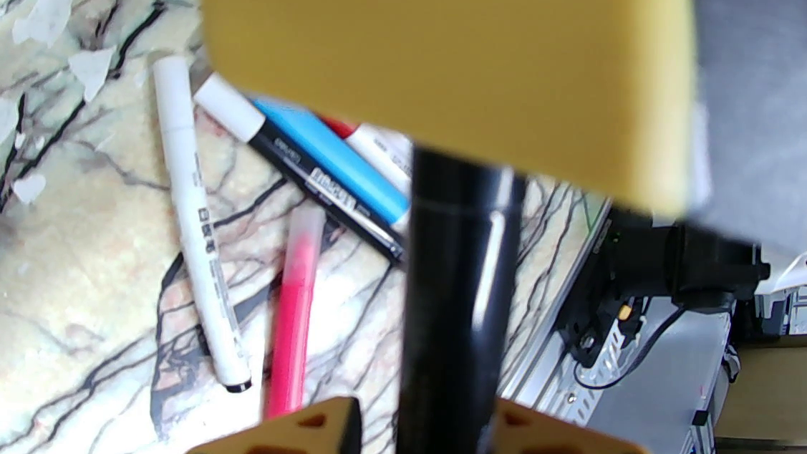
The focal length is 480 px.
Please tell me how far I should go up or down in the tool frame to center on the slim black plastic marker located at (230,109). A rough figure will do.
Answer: Up: 0.02 metres
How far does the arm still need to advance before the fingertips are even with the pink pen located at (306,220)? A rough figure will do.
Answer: Approximately 0.12 metres
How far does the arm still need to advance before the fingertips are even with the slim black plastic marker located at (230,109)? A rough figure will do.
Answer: Approximately 0.12 metres
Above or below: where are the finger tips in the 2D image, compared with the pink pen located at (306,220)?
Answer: Below
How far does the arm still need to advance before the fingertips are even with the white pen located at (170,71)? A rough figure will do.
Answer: Approximately 0.12 metres
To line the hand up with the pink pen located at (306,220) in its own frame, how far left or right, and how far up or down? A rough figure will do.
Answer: Left: 0.04 metres; down: 0.03 metres
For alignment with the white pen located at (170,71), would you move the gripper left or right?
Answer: Left
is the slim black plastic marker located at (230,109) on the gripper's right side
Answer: No
